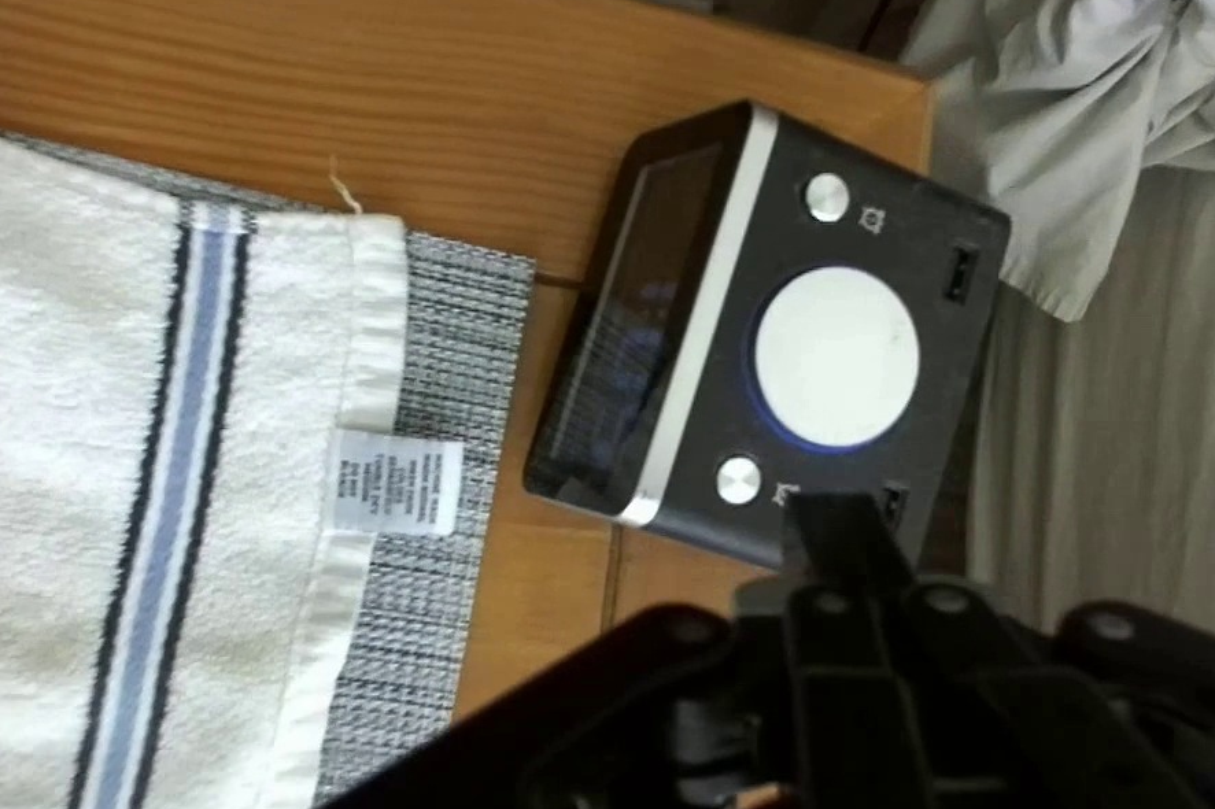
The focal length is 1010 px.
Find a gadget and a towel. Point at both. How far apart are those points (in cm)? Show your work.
Gadget: at (750, 331), depth ≈ 21.0 cm
Towel: at (18, 487), depth ≈ 23.0 cm
Offset in the image plane ≈ 16.9 cm
Depth offset = 23.0 - 21.0 = 2.0 cm
Straight-line distance = √(offset in the image plane² + depth offset²) = √(16.9² + 2.0²) = 17.0 cm
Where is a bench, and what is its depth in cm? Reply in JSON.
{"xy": [428, 89], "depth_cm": 25.6}
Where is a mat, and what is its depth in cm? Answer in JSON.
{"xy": [454, 377], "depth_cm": 26.0}
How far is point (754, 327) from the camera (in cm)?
21.0
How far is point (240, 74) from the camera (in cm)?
24.4
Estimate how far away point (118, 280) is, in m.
0.234
